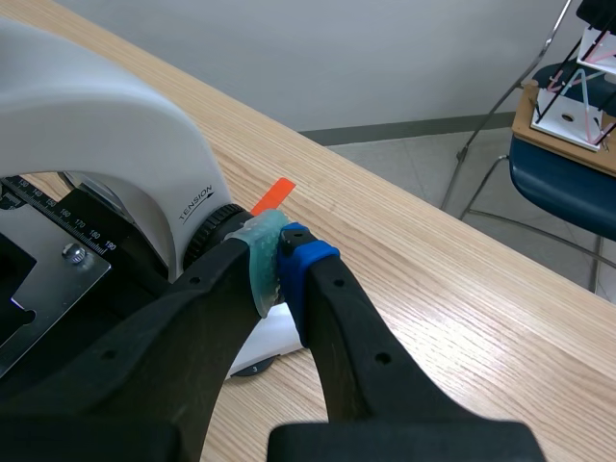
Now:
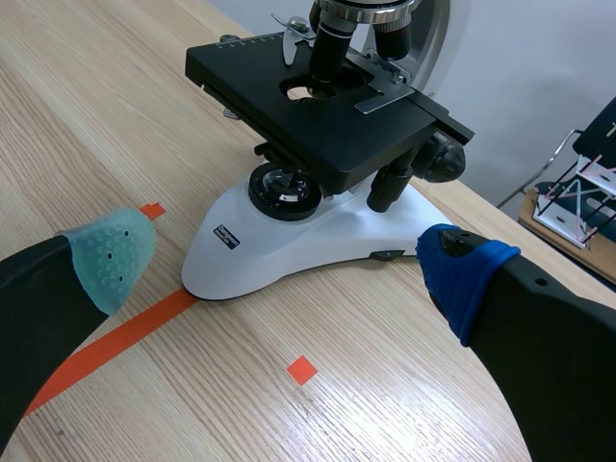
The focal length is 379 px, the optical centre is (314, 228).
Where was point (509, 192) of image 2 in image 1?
[509, 82]
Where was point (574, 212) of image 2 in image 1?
[584, 103]
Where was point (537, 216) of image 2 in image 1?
[536, 122]
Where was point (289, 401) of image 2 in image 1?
out of view
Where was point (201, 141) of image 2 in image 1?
hidden
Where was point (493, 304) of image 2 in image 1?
on the gripper
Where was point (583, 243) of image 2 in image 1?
[597, 144]
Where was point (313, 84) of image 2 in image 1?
out of view
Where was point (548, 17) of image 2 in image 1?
out of view
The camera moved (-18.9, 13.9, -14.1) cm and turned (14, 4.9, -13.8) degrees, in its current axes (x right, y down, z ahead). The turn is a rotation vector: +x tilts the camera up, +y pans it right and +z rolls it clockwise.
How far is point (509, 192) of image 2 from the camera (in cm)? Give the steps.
Same point in image 1: (509, 82)
Lens distortion: small
With the camera's turn undone = (509, 82) rotated by (-14, -4.9, 13.8) degrees = (478, 226)
Parallax in y = 226 - 192 = 34 px
Pixels from centre = 226 - 228 = -2 px
Depth = (focal length * move down - pixels from centre * move ahead) / parallax = (379 * 13.9 - (-2) * (-14.1)) / 34 = (5268.1 - 28.2) / 34 = 5239.9 / 34 = 154.1 cm
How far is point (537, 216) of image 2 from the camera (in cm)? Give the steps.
Same point in image 1: (536, 122)
Lens distortion: small
With the camera's turn undone = (536, 122) rotated by (-14, -4.9, 13.8) degrees = (497, 267)
Parallax in y = 267 - 216 = 51 px
Pixels from centre = 267 - 228 = 39 px
Depth = (focal length * move down - pixels from centre * move ahead) / parallax = (379 * 13.9 - 39 * (-14.1)) / 51 = (5268.1 - (-549.9)) / 51 = 5818 / 51 = 114.1 cm
